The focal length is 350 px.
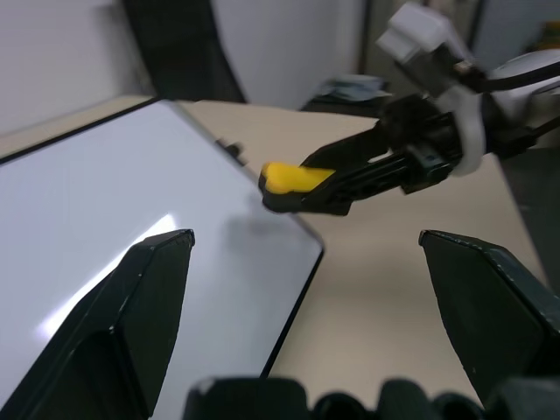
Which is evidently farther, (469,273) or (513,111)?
(513,111)

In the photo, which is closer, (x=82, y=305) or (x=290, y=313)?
(x=82, y=305)

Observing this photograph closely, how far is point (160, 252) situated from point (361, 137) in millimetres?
212

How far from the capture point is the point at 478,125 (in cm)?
21.4

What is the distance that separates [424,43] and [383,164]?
0.240 feet

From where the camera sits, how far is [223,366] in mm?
198

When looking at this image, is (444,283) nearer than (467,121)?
Yes

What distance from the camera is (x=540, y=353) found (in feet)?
0.198

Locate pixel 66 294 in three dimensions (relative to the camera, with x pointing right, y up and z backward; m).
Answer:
(-0.106, -0.041, -0.172)

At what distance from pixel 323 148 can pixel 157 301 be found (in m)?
0.220

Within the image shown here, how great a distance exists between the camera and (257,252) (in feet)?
0.842

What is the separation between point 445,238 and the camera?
9.3cm

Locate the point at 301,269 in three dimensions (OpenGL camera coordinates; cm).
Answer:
(1.7, -4.5, -26.9)

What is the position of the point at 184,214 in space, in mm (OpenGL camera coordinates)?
(-66, -2, -241)

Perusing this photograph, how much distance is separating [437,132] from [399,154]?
2.7cm

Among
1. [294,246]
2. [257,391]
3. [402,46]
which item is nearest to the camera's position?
[257,391]

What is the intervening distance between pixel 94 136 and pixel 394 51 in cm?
20.1

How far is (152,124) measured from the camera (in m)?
0.273

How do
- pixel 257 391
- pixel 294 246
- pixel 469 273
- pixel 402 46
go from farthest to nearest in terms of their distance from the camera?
pixel 294 246 > pixel 402 46 > pixel 469 273 > pixel 257 391

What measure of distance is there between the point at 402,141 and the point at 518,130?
7.8cm

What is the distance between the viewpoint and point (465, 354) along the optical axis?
8.0 cm

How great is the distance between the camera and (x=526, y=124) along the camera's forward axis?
23.0 centimetres

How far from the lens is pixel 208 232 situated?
0.800 feet
